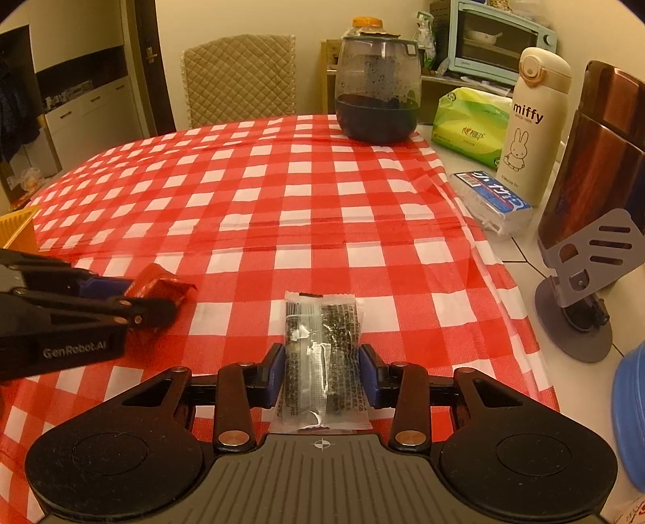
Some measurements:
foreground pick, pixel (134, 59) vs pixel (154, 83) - pixel (134, 59)
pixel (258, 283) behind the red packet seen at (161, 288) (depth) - 3.3 centimetres
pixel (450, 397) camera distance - 8.5 centimetres
